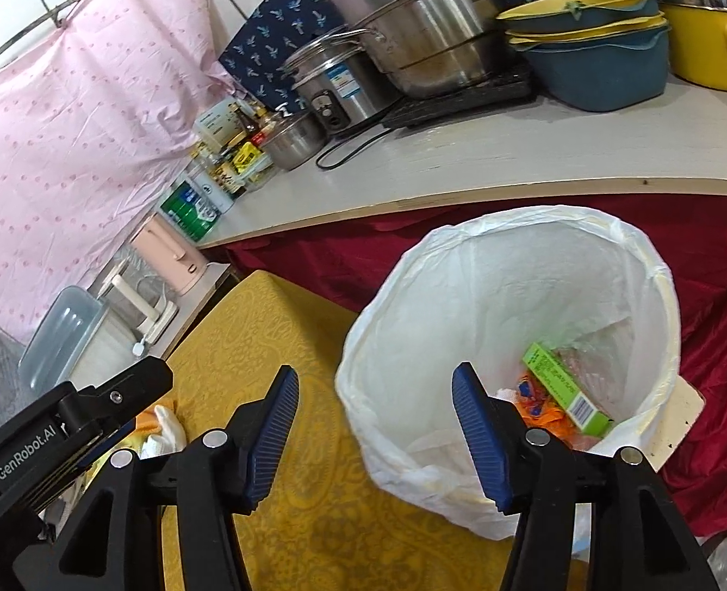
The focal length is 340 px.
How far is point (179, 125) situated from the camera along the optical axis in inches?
39.93

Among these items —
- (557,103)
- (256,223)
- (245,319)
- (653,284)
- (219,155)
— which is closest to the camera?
(653,284)

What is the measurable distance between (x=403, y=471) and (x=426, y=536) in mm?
47

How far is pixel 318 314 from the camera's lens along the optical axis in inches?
20.84

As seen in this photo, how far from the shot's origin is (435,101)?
0.468 meters

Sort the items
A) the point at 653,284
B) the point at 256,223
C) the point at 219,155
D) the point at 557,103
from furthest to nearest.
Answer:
the point at 219,155 → the point at 256,223 → the point at 557,103 → the point at 653,284

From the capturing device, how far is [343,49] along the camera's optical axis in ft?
1.977

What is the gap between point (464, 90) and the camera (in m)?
0.437

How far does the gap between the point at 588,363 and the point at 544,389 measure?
0.062 meters

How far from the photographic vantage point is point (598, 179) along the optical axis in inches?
8.91

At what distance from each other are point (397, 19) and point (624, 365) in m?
0.530

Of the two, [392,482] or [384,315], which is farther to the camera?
[384,315]

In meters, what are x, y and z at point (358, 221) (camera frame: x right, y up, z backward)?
(-0.008, 0.111, -0.499)

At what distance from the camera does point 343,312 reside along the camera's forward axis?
67.8 centimetres

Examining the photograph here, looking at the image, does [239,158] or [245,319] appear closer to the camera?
[245,319]

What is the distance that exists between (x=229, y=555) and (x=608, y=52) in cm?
44.1

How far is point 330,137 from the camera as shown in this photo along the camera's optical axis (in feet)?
2.806

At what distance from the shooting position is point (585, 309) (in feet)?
0.943

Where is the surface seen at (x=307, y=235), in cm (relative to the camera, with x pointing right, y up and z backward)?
(-12.8, 13.5, -75.5)

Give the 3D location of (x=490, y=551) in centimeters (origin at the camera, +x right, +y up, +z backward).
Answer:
(8.1, -16.9, -16.3)

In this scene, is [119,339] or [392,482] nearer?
[392,482]

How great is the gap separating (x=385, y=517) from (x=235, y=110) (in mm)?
1258

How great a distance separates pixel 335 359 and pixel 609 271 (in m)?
0.287
